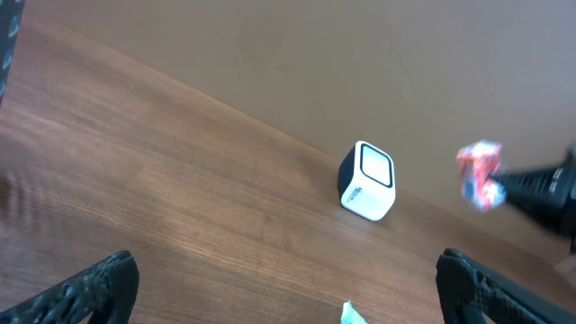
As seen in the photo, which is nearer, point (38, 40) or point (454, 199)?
point (38, 40)

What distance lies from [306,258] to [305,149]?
0.295 meters

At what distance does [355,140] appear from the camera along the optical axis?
0.647 metres

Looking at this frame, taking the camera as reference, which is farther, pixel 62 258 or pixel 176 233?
pixel 176 233

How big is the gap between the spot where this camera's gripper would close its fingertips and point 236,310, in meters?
0.203

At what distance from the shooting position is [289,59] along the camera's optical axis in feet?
1.828

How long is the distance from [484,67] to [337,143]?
32.1 centimetres

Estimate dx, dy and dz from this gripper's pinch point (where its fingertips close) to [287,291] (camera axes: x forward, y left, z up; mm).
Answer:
(215, 1, -103)

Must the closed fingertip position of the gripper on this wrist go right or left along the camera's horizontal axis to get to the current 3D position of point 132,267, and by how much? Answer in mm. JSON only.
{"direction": "left", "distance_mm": 48}

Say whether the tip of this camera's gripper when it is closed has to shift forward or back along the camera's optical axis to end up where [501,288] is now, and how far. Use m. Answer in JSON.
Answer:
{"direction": "back", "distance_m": 0.026}

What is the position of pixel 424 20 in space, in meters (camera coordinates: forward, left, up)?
(0.523, -0.243, 0.257)

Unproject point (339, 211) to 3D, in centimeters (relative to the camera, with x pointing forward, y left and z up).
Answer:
(49.4, -8.5, -8.1)

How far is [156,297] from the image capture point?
238mm

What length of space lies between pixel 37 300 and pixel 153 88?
0.495 m

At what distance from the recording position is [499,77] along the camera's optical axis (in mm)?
579

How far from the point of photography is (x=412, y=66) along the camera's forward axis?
1.854 ft

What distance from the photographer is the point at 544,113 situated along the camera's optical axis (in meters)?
0.620

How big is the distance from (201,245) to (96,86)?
298 mm

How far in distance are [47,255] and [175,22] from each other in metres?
0.439

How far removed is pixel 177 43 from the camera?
538 millimetres

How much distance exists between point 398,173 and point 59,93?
2.135 feet

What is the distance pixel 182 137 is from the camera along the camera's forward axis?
1.418 feet

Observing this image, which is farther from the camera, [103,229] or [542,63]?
[542,63]

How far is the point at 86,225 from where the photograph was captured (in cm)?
25.6

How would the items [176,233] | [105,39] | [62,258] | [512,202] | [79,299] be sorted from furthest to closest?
1. [105,39]
2. [512,202]
3. [176,233]
4. [62,258]
5. [79,299]

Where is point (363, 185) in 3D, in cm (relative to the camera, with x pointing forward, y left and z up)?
(48.7, -12.3, -3.8)

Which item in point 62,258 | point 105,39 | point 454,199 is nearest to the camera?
point 62,258
